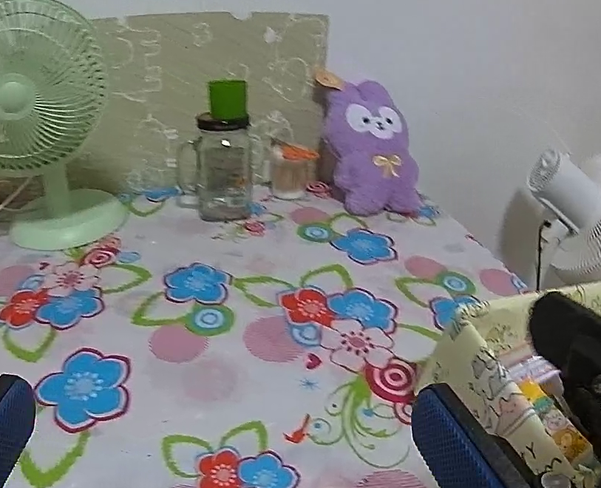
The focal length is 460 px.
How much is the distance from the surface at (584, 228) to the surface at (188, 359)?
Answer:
0.772 metres.
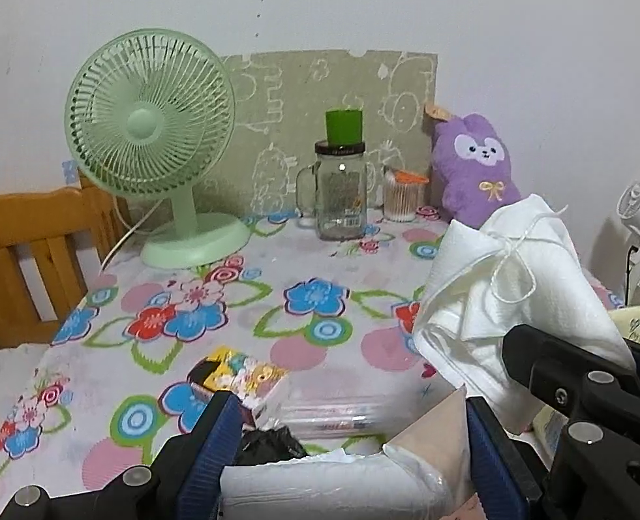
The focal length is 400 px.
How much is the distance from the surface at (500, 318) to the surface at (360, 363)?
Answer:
0.243 metres.
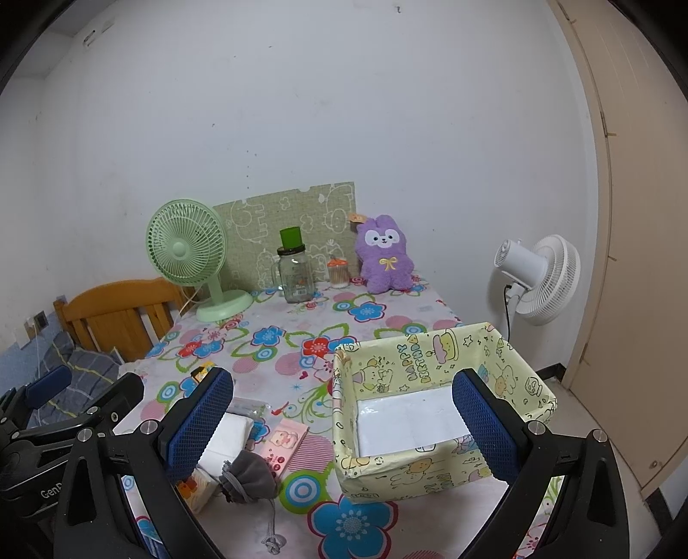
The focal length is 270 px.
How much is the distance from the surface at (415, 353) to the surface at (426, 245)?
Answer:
0.547 metres.
